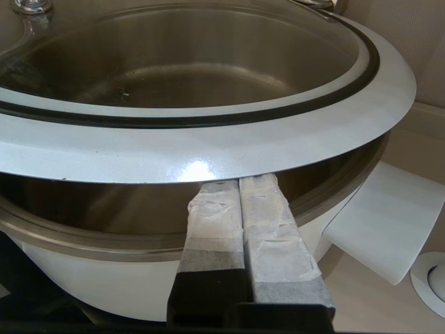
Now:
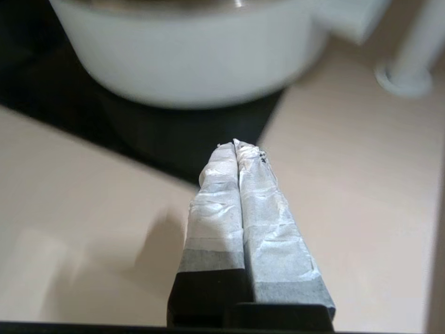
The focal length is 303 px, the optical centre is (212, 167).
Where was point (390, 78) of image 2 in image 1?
[434, 288]
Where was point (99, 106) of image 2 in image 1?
[34, 292]
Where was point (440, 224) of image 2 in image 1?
out of view
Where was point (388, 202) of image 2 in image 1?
out of view
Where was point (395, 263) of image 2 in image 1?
out of view
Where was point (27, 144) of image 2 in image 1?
out of view
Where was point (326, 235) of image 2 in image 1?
out of view
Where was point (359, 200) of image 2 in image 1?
out of view
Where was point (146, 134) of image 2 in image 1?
out of view
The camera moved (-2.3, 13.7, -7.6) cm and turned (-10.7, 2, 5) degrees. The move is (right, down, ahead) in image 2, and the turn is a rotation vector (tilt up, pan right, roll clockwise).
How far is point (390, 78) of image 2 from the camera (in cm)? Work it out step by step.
In image 1: (434, 288)
Lens distortion: small
Corrected for the turn = (434, 288) rotated by (10.7, -2, -5) degrees = (415, 207)
Parallax in y = 207 − 78 = 129 px
Pixels from centre = 207 − 167 = 40 px
Depth = (focal length × move down − pixels from centre × move ahead) ÷ parallax = (303 × 13.7 − 40 × (-7.6)) ÷ 129 = (4151.1 − (-304)) ÷ 129 = 4455.1 ÷ 129 = 34.5 cm
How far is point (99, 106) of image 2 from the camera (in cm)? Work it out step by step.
In image 1: (34, 292)
Lens distortion: small
Corrected for the turn = (34, 292) rotated by (10.7, -2, -5) degrees = (40, 246)
Parallax in y = 246 − 106 = 140 px
Pixels from centre = 246 − 167 = 79 px
Depth = (focal length × move down − pixels from centre × move ahead) ÷ parallax = (303 × 13.7 − 79 × (-7.6)) ÷ 140 = (4151.1 − (-600.4)) ÷ 140 = 4751.5 ÷ 140 = 33.9 cm
